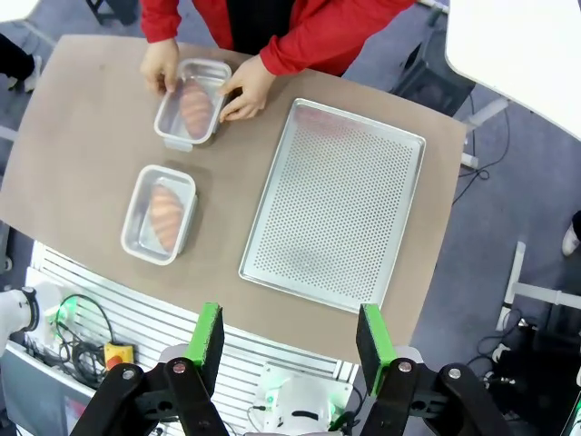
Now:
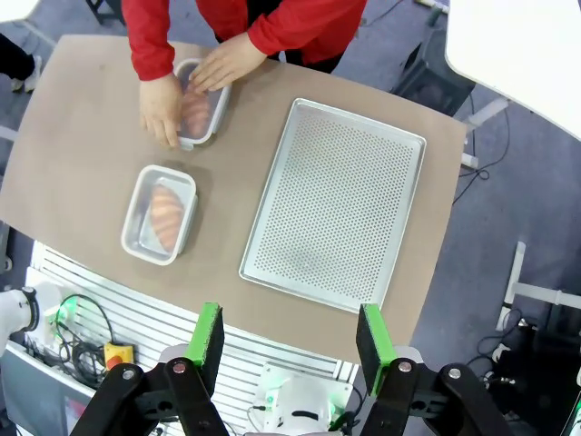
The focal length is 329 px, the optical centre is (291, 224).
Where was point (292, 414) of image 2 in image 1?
[292, 414]
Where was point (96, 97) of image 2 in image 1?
[96, 97]
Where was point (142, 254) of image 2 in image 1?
[142, 254]
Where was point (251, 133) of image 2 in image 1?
[251, 134]
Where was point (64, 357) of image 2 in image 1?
[64, 357]
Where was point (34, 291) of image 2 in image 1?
[33, 291]
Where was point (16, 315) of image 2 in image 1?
[16, 315]
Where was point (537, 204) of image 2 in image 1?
[537, 204]
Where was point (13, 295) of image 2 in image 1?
[13, 295]
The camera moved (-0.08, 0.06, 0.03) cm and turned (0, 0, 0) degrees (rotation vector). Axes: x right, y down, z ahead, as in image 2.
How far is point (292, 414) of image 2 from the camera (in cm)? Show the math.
Match in image 1: (292, 414)
Lens distortion: too large to triangulate
Depth ≈ 63.2 cm
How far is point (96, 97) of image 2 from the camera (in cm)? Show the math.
Match in image 1: (96, 97)
Lens distortion: too large to triangulate
Depth ≈ 70.7 cm
